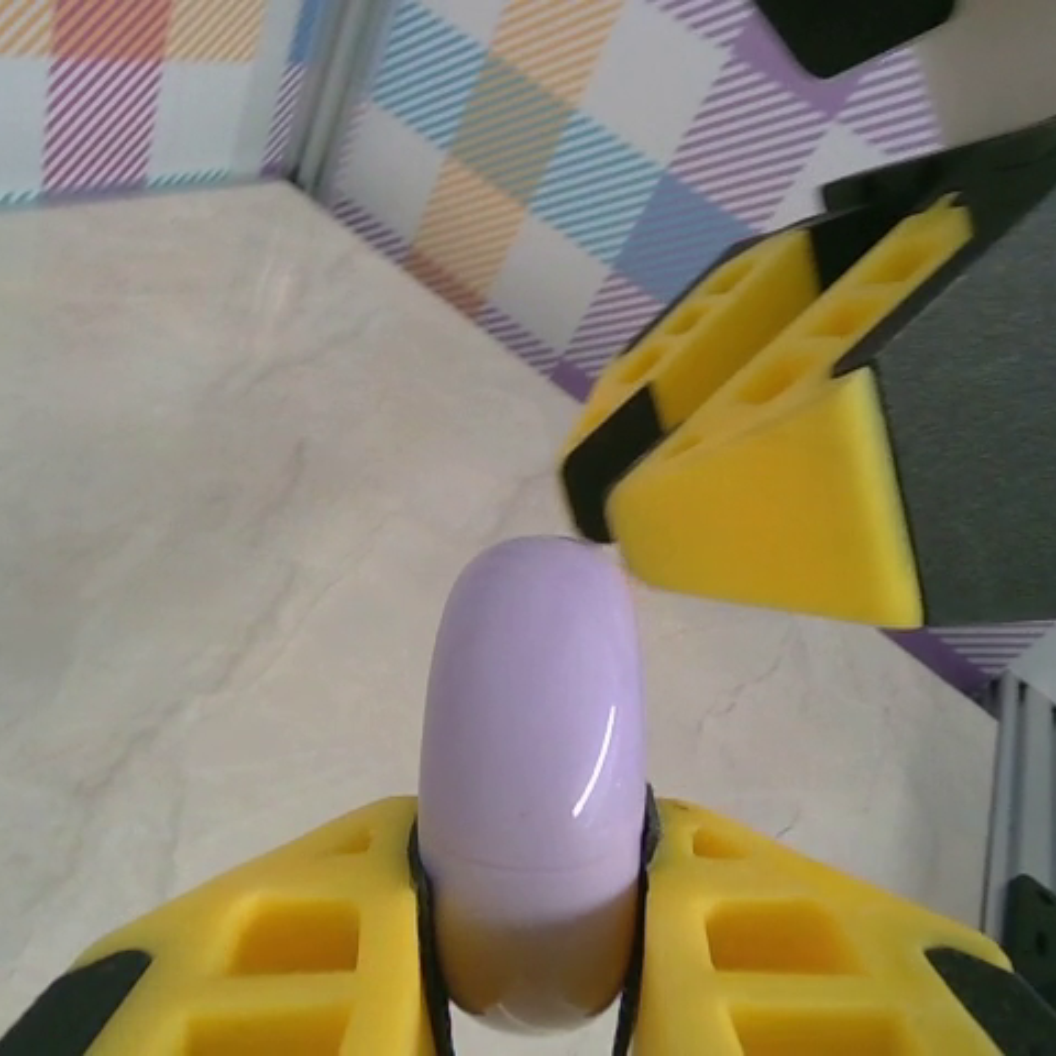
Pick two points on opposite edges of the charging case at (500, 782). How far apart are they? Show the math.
True span ≈ 1.9 cm
Endpoints: (419, 782), (645, 782)
Span in the image = 645 − 419 = 226 px
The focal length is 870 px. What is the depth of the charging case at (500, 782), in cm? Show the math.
Depth = focal length × true span ÷ span in the image = 870 × 1.9 ÷ 226 = 7.3 cm
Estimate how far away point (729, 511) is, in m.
0.112
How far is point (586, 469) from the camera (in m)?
0.142
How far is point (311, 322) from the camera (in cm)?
59.5
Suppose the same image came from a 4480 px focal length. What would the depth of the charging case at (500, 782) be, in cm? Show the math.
Depth = focal length × true span ÷ span in the image = 4480 × 1.9 ÷ 226 = 37.7 cm
